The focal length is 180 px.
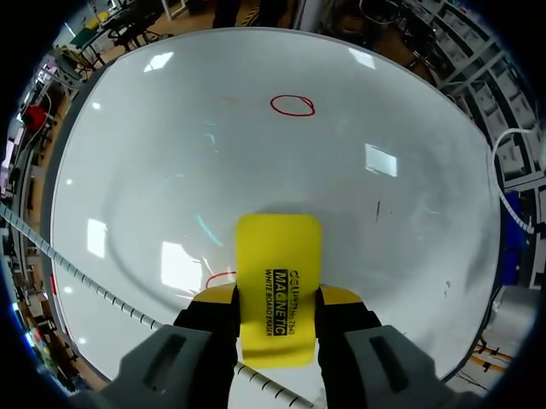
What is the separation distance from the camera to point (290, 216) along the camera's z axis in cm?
9.9

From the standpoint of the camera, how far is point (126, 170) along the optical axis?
123mm

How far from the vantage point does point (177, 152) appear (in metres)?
0.13

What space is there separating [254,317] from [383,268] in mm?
111

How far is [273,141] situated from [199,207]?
2.99 inches

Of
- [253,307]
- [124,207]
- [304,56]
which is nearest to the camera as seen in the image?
[253,307]

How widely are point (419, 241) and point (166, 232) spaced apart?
0.22 m

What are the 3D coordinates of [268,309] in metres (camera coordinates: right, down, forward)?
(-0.005, 0.056, 0.088)

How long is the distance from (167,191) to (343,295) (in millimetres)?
142

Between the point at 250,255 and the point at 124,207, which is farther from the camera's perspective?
the point at 124,207

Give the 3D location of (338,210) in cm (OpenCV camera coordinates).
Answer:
(4.6, 0.1, 13.0)

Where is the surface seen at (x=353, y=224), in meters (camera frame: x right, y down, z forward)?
(0.059, 0.012, 0.130)

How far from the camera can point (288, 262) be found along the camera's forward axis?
0.09 metres

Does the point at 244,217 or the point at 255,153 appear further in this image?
the point at 255,153

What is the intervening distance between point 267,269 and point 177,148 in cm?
12.0

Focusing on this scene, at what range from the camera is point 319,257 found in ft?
0.32

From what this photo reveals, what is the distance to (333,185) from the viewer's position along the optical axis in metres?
0.13

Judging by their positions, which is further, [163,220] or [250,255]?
[163,220]

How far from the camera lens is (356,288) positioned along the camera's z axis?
0.12 m

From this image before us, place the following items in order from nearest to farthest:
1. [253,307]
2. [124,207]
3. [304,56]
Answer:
[253,307] → [124,207] → [304,56]

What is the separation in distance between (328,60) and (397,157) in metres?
0.14

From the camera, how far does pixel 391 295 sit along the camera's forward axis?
0.411 ft

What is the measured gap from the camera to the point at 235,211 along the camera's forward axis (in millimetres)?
126
